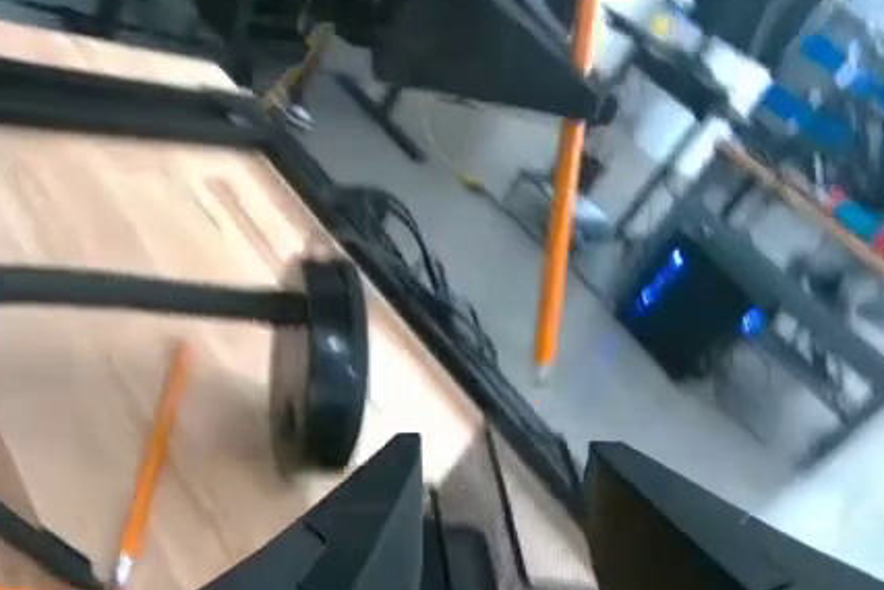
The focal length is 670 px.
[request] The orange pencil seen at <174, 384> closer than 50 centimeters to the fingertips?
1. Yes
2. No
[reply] 1
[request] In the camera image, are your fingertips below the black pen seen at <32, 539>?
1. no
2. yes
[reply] 1
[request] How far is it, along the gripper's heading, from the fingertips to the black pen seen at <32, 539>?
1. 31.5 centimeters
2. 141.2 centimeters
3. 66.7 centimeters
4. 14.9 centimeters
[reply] 4
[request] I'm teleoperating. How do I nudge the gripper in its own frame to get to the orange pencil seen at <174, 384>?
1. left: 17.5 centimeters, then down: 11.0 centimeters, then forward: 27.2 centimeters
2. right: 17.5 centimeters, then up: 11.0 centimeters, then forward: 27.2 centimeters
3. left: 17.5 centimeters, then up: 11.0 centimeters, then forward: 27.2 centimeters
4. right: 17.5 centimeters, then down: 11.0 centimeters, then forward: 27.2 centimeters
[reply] 1
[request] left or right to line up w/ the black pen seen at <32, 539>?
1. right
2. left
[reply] 2
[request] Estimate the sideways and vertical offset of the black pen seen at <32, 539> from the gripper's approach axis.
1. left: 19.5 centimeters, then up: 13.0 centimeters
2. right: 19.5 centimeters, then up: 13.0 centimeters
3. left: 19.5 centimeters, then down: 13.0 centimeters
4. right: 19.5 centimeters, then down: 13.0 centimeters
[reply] 3
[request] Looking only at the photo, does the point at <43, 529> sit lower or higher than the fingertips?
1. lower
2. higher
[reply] 1
